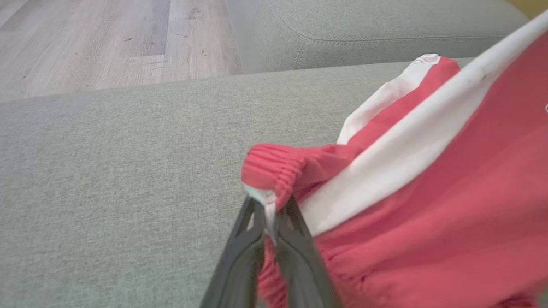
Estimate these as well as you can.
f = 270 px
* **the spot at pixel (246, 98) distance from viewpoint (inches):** 9.5
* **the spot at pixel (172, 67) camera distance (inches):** 37.3
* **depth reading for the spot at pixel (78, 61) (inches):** 37.2
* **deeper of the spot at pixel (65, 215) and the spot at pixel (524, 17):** spot at pixel (524, 17)
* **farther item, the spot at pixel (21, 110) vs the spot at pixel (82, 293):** spot at pixel (21, 110)
